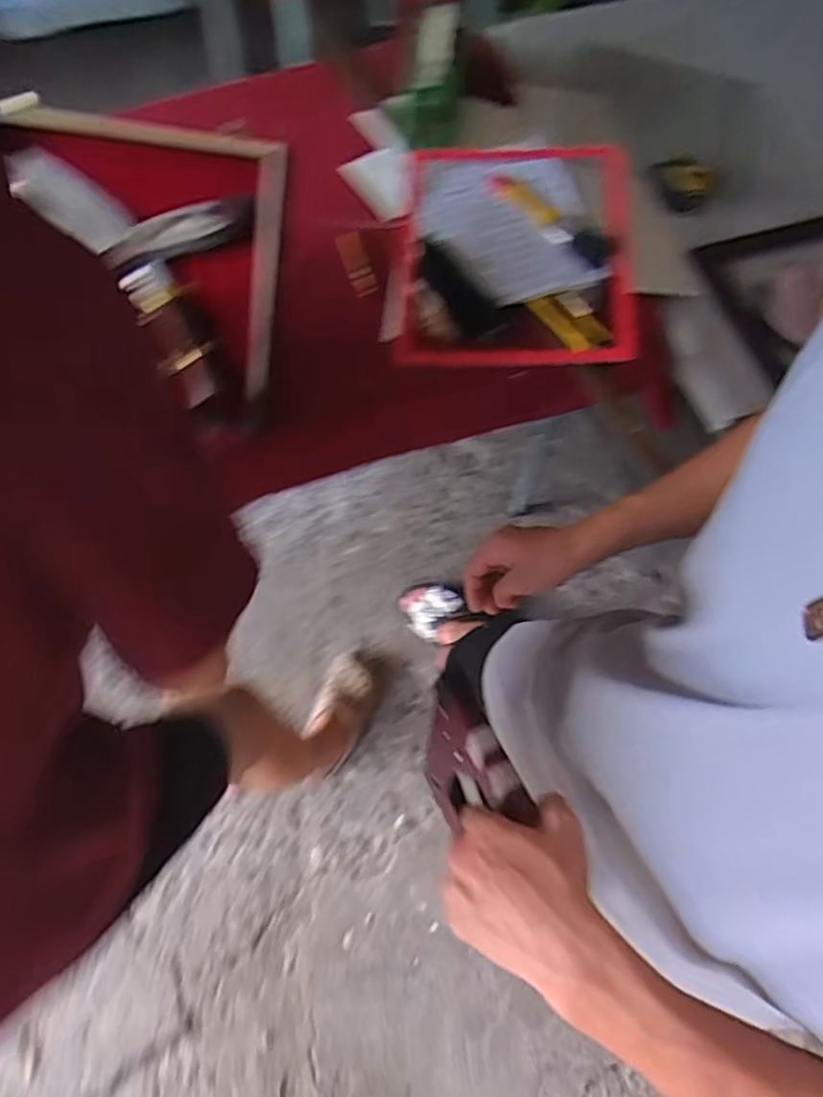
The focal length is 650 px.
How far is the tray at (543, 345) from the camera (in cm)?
81.6
